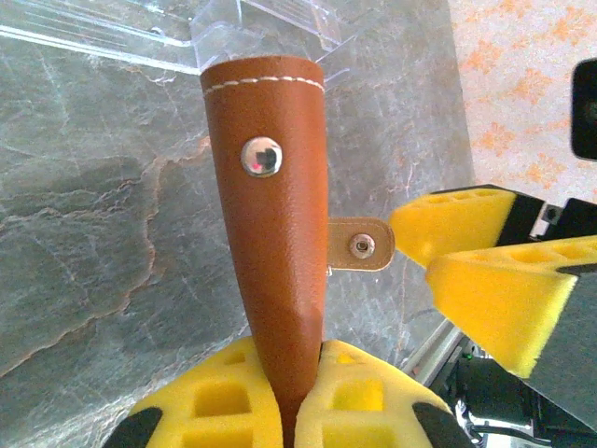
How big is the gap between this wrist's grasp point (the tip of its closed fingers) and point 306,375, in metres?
0.026

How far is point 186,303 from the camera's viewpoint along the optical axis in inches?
5.70

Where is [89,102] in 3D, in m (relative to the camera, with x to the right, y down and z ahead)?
(-0.069, -0.041, 0.123)

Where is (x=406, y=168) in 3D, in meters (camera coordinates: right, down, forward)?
(0.110, -0.055, 0.358)

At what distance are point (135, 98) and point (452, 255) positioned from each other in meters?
0.127

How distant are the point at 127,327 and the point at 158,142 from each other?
0.070 m

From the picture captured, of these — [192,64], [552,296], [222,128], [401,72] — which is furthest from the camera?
[401,72]

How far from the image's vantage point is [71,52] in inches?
4.72

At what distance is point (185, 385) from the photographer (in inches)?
2.77

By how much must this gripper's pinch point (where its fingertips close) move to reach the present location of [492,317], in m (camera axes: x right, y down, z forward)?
(0.058, -0.007, 0.016)

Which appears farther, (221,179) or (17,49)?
(17,49)

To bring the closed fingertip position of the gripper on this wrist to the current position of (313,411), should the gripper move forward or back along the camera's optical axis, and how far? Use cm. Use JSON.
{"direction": "back", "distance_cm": 3.0}

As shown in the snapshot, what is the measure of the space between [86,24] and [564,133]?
680mm

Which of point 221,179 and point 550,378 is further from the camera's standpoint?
point 550,378

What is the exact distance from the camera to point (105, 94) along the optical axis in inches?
5.03

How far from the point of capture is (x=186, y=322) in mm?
143

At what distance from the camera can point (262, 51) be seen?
0.199 metres

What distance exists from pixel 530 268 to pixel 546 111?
2.045 ft

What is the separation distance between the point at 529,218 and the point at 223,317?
0.153m

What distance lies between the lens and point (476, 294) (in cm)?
11.2

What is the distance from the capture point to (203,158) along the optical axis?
160mm

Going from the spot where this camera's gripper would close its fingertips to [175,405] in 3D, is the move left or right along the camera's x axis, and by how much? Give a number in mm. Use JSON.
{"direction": "left", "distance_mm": 22}

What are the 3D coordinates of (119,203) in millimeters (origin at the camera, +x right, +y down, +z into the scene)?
(-61, -8, 128)

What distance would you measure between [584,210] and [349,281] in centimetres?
13.3

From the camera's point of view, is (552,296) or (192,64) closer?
(552,296)

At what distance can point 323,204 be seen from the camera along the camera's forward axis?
0.068m

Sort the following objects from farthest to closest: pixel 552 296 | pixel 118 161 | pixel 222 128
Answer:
pixel 118 161 > pixel 552 296 > pixel 222 128
